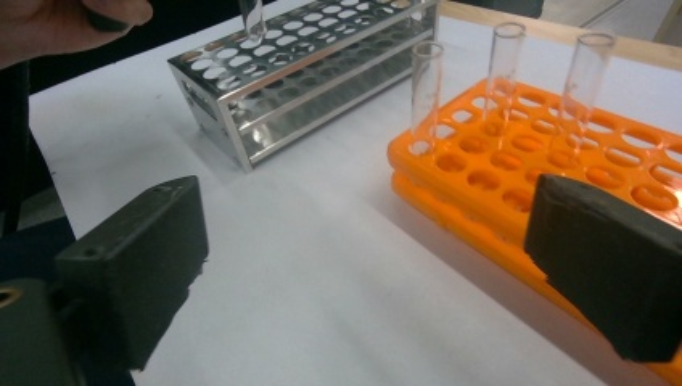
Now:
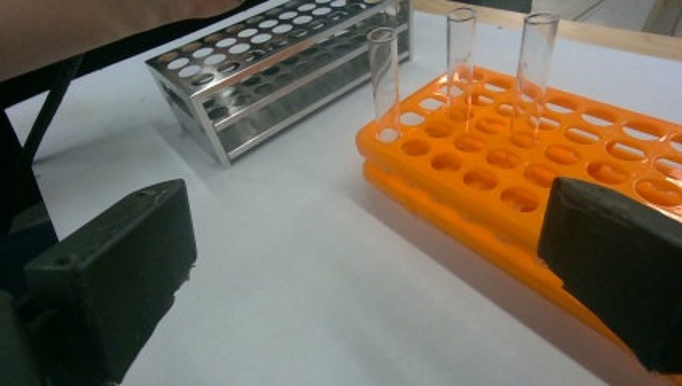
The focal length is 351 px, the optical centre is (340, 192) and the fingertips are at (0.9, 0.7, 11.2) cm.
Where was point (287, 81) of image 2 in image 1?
[311, 85]
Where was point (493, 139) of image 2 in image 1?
[530, 157]
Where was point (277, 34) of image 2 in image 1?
[302, 37]
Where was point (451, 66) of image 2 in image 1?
[490, 80]
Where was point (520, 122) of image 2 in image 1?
[559, 140]
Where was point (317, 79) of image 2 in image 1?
[342, 84]
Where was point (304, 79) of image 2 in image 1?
[329, 84]
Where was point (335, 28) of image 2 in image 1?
[363, 32]
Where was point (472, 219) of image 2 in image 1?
[506, 238]
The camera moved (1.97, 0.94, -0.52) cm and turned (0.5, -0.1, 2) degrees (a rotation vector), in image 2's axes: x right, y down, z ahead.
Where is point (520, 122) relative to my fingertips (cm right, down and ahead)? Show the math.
Match in image 1: (559, 140)
Lens distortion: small
Without the rotation = (559, 140) rotated by (-0.5, 0.1, -2) degrees = (558, 135)
Parallax in x = 558 - 520 = 38 px
Pixels from centre = 558 - 340 = 218 px
Depth = (focal length * move right - pixels from centre * move ahead) / parallax = (351 * 1.97 - 218 * (-0.52)) / 38 = (691.47 - (-113.36)) / 38 = 804.83 / 38 = 21.2 cm
Right of the camera = (x - centre x) * depth / focal length = (520 - 340) * 21.2 / 351 = 10.9 cm
Down from the camera = (y - centre y) * depth / focal length = (122 - 192) * 21.2 / 351 = -4.2 cm
Offset = (right, down, depth) - fingertips = (10.9, -4.2, 21.2) - (0.9, 0.7, 11.2) = (10.0, -4.9, 10.0) cm
Is that point where the fingertips would close? no
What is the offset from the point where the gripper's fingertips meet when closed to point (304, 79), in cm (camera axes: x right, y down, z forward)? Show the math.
Match in image 1: (329, 84)
Lens distortion: small
Without the rotation = (329, 84) rotated by (-0.5, 0.1, -2) degrees = (326, 88)
Parallax in x = 326 - 304 = 22 px
Pixels from centre = 326 - 340 = -14 px
Depth = (focal length * move right - pixels from centre * move ahead) / parallax = (351 * 1.97 - (-14) * (-0.52)) / 22 = (691.47 - 7.28) / 22 = 684.19 / 22 = 31.1 cm
Right of the camera = (x - centre x) * depth / focal length = (304 - 340) * 31.1 / 351 = -3.2 cm
Down from the camera = (y - centre y) * depth / focal length = (79 - 192) * 31.1 / 351 = -10.0 cm
Offset = (right, down, depth) - fingertips = (-3.2, -10.0, 31.1) - (0.9, 0.7, 11.2) = (-4.1, -10.7, 19.9) cm
Is that point where the fingertips would close? no
